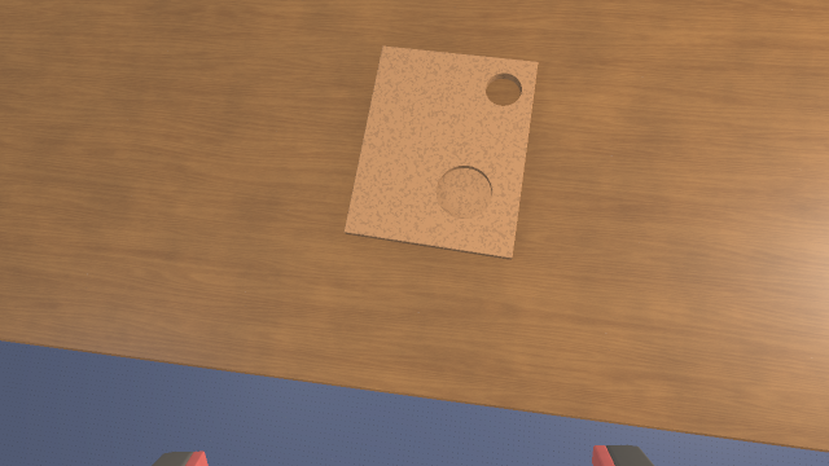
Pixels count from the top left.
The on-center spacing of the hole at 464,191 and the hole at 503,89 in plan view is 10 centimeters.
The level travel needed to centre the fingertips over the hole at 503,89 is 25 centimeters.
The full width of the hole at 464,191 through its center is 5 centimeters.
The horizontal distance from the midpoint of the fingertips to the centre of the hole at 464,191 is 14 centimeters.
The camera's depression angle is 77°.
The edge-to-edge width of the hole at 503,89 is 3 centimeters.
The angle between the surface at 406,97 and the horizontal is 0°.
